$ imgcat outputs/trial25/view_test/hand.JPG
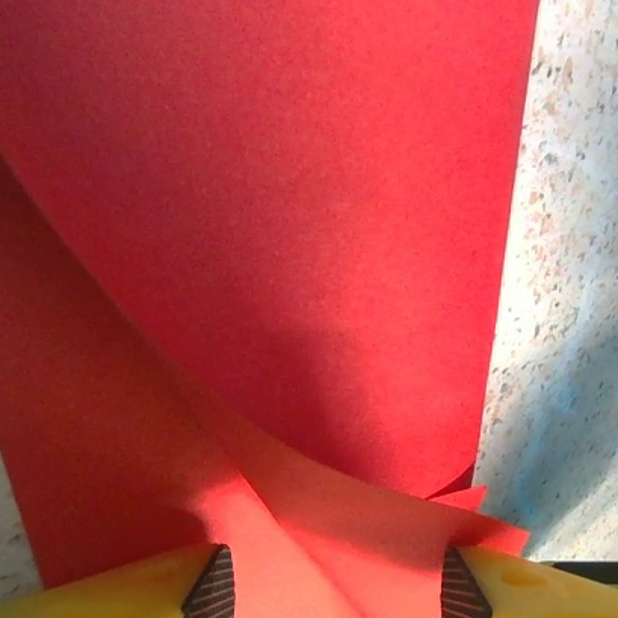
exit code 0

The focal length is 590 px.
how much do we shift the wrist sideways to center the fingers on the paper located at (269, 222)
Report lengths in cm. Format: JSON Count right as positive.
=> {"right_cm": -0.9}
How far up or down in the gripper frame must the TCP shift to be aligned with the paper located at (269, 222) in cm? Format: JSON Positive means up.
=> {"up_cm": 5.3}
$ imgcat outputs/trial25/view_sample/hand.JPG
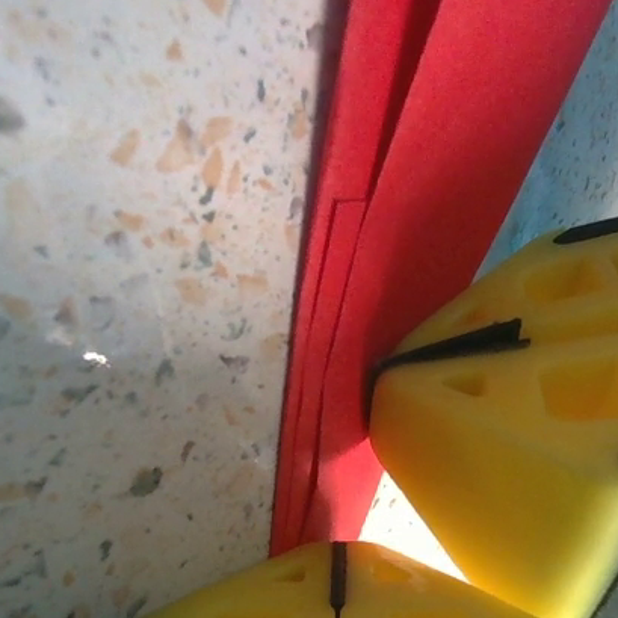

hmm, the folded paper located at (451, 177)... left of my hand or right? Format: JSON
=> {"answer": "right"}
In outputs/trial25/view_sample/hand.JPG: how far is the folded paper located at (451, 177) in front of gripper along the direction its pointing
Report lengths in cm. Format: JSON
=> {"answer_cm": 1.5}
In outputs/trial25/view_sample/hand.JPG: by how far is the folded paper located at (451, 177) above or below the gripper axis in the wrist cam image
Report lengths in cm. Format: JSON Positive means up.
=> {"up_cm": 5.8}
